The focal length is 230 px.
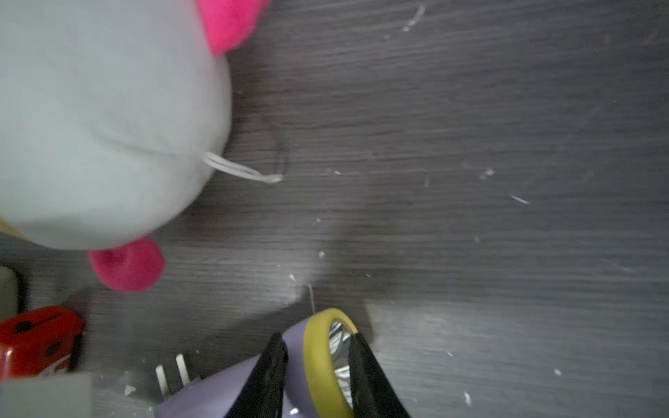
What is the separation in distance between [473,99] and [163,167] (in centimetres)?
12.5

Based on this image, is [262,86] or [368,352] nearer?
[368,352]

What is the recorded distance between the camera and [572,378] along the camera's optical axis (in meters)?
0.109

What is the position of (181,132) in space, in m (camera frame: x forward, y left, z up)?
(0.076, 0.046, 0.024)

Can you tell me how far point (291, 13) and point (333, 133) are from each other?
0.057m

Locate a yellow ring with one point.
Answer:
(317, 356)

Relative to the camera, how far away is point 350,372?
9.1 centimetres

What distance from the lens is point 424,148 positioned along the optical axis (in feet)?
0.357

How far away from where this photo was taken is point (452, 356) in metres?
0.119

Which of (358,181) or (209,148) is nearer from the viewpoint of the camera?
(209,148)

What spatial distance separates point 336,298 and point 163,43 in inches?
4.73

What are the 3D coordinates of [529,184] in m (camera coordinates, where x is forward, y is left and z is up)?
(0.102, -0.091, 0.011)

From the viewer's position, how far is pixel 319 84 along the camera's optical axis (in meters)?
0.114

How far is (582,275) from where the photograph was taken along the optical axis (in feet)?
0.337

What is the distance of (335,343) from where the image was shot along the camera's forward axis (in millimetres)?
126

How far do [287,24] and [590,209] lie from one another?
0.156 m

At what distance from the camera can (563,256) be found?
0.103 metres

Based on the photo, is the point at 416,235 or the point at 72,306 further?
the point at 72,306
